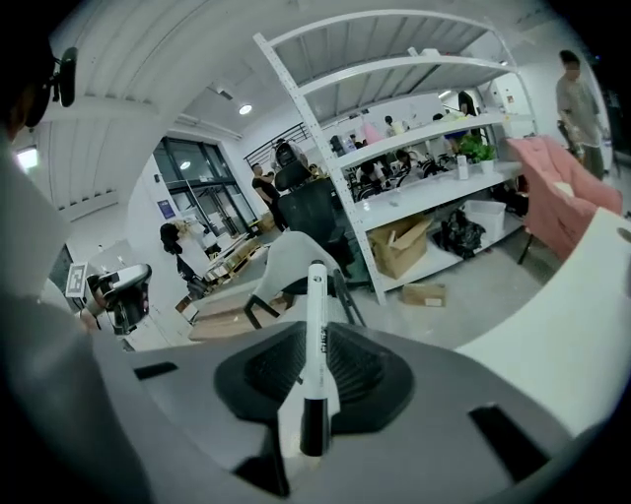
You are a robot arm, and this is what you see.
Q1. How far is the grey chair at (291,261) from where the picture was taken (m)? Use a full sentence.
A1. By my estimate, the grey chair at (291,261) is 0.82 metres from the camera.

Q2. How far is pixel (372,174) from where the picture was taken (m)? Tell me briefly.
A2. By my estimate, pixel (372,174) is 2.11 metres from the camera.

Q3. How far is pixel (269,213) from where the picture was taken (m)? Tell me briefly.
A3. By my estimate, pixel (269,213) is 5.58 metres from the camera.

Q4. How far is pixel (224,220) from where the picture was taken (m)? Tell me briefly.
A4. By my estimate, pixel (224,220) is 4.39 metres from the camera.

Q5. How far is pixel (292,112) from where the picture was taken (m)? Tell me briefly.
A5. By my estimate, pixel (292,112) is 4.94 metres from the camera.

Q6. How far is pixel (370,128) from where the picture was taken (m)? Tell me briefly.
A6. By my estimate, pixel (370,128) is 0.63 metres from the camera.

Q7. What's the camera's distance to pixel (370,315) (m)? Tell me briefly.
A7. The distance between the lens and pixel (370,315) is 1.01 metres.

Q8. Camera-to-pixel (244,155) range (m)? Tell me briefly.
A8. Pixel (244,155) sits 5.97 metres from the camera.

